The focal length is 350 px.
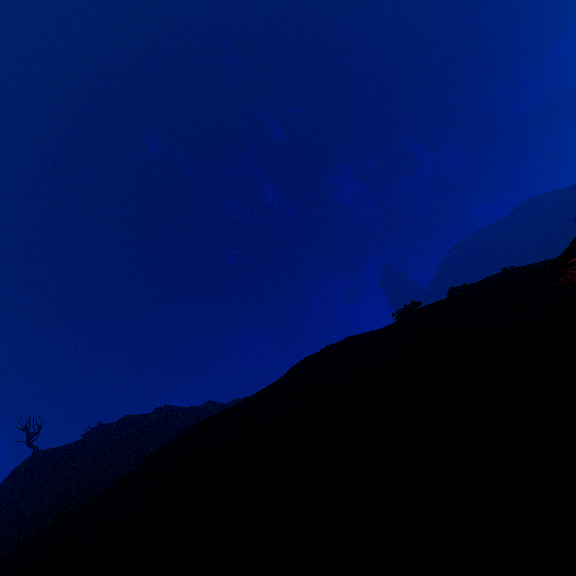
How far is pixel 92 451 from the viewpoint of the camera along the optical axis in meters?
28.3

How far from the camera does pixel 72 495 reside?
73.0 feet

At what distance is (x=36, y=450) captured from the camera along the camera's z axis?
3032cm

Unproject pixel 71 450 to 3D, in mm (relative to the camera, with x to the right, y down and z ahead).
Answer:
(-17869, 13562, 28817)

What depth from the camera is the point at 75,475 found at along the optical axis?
991 inches

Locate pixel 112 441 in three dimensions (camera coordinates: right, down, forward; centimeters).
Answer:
(-1480, 1309, 2935)

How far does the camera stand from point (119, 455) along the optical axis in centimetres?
2726

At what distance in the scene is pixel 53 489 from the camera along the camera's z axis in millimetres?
24759

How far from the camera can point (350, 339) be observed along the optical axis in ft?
45.6

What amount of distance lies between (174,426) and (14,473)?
12.2 metres

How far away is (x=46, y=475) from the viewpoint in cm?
2634

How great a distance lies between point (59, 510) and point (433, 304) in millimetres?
22826

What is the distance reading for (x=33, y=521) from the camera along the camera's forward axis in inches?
771

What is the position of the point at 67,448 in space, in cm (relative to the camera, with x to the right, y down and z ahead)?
(-1846, 1355, 2919)
